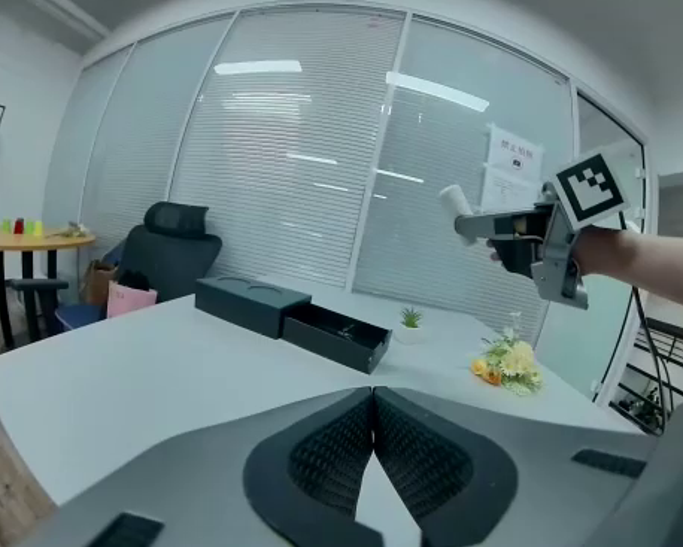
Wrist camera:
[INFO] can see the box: Yes
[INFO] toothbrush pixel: Not in the image
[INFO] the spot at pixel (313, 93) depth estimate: 987 millimeters
